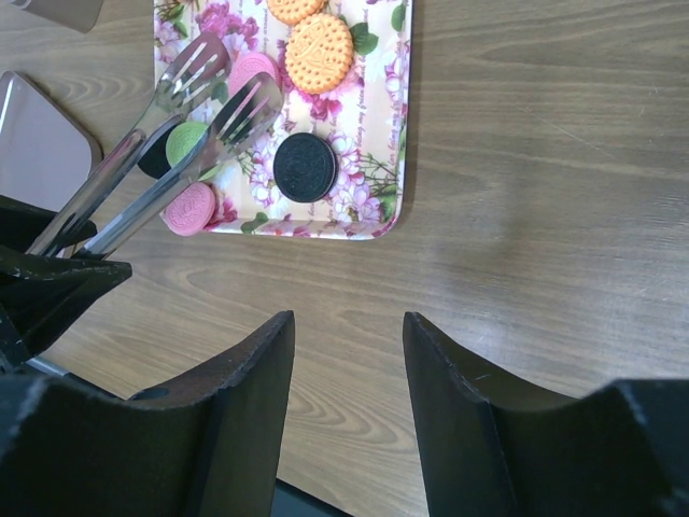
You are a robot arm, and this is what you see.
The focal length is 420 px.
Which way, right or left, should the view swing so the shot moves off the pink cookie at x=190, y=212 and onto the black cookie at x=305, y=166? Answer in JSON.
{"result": "right"}
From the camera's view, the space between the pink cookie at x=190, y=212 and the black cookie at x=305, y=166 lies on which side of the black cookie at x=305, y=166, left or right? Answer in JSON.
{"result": "left"}
